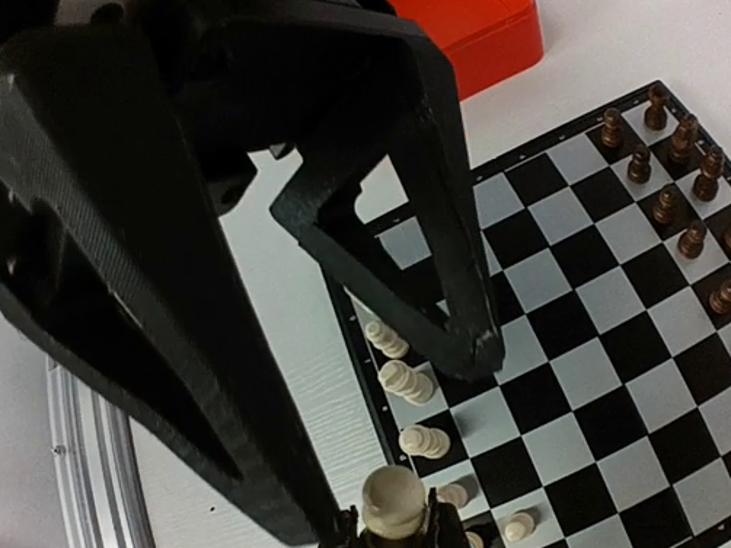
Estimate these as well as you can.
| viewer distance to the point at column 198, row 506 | 33.1 cm |
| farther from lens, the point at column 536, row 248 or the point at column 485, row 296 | the point at column 536, row 248 |
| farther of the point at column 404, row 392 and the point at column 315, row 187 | the point at column 404, row 392 |
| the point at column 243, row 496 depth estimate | 7.6 cm |
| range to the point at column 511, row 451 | 25.5 cm |
